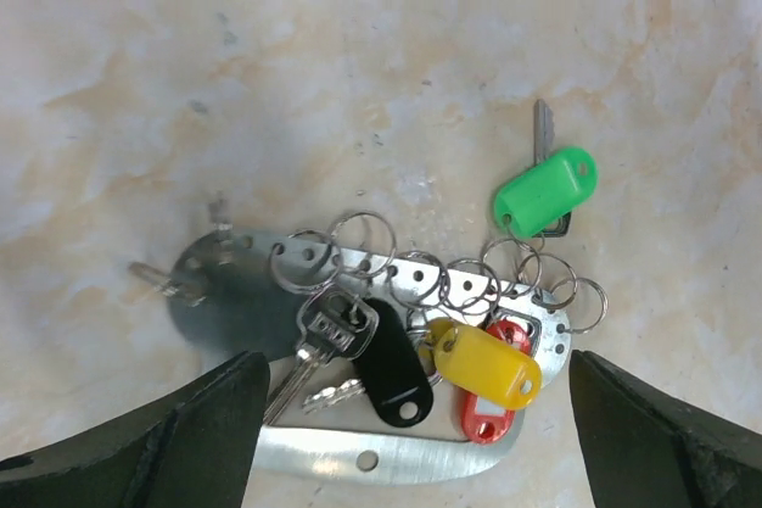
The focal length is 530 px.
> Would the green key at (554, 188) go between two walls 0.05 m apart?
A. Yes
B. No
A
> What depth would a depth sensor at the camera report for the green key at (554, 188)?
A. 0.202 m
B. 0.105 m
A
